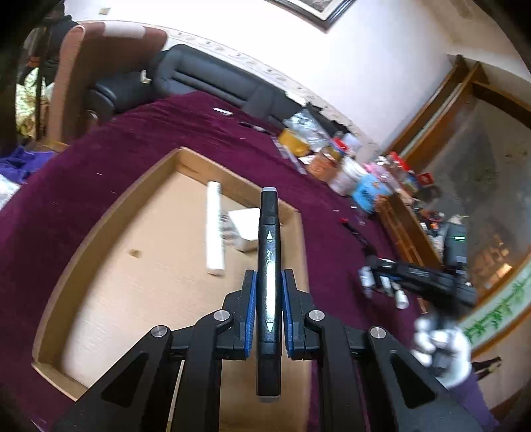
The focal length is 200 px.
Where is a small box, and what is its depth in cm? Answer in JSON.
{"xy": [244, 229], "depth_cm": 23.8}
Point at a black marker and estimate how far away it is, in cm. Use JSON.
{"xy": [269, 266], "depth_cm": 10.7}
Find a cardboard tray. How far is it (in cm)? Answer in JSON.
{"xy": [100, 233], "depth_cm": 12.8}
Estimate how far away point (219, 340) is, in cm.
6.6
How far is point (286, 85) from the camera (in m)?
1.398
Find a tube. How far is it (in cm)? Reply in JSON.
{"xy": [215, 229], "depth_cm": 22.9}
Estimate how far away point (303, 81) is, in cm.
136.7
